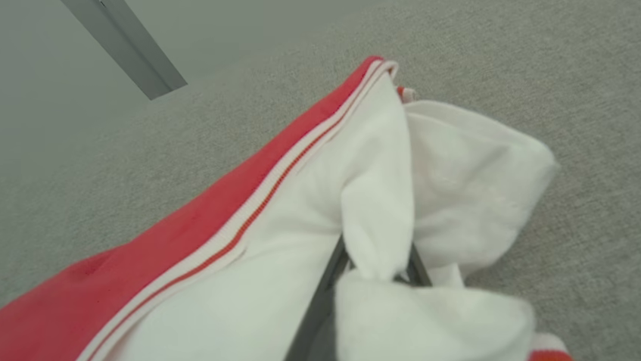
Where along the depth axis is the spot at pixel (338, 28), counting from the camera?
around 27.8 centimetres
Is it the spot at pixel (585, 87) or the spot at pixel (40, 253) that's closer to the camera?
the spot at pixel (585, 87)
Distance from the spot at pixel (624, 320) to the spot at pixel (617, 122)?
around 8.1 centimetres
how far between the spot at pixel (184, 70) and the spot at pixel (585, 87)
around 59.6 centimetres
